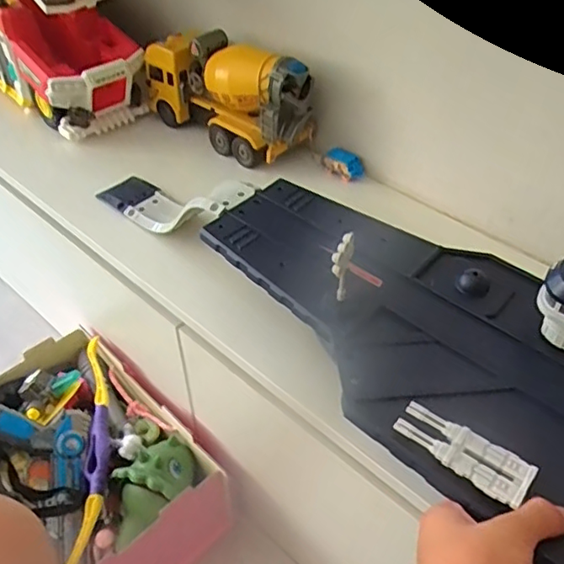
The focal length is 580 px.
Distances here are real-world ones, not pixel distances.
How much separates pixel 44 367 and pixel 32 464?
0.480 feet

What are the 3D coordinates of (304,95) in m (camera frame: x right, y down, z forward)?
(0.027, -0.229, 0.717)

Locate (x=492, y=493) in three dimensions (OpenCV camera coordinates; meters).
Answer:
(0.130, 0.131, 0.360)

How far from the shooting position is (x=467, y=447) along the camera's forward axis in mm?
380

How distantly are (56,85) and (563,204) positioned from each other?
627 mm

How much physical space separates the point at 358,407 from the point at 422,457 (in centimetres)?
5.5

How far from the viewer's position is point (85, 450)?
2.397 feet

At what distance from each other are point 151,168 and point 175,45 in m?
0.187

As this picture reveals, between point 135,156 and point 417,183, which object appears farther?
point 135,156

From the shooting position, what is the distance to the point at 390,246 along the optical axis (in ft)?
1.759

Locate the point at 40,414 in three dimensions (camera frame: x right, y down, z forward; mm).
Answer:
(-318, 175, 770)

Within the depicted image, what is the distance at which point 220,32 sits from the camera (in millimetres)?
774

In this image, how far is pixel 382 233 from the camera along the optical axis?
1.796 ft

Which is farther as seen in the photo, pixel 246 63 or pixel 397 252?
pixel 246 63

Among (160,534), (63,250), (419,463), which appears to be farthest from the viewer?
(63,250)

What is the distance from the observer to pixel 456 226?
711 mm

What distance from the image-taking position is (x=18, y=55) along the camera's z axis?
775 millimetres

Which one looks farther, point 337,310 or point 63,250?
point 63,250

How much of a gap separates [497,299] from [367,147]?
33.1cm

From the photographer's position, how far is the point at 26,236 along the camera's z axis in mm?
1070

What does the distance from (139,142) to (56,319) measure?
0.486 m

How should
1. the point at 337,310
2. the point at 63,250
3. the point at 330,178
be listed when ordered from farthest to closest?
the point at 63,250, the point at 330,178, the point at 337,310

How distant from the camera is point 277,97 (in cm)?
70.0
